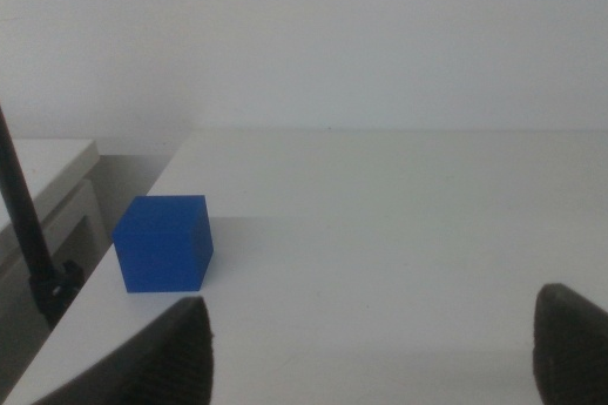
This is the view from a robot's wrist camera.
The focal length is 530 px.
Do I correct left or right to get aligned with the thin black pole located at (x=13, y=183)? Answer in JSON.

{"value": "left"}

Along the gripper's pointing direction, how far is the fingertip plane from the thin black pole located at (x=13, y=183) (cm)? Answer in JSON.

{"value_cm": 31.0}

